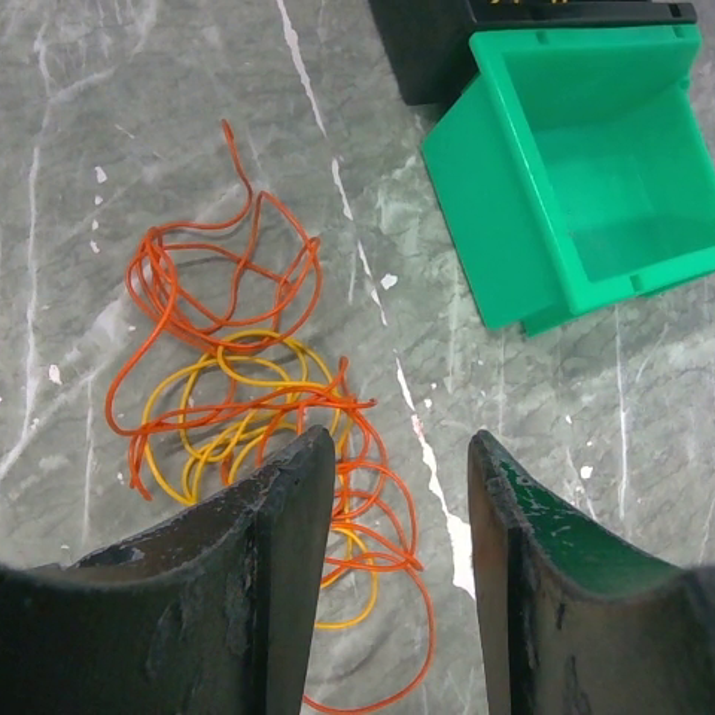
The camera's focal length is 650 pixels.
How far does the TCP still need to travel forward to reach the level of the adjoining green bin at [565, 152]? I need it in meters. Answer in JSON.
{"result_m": 0.246}
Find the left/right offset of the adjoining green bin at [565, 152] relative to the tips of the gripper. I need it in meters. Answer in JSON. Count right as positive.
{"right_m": 0.084}
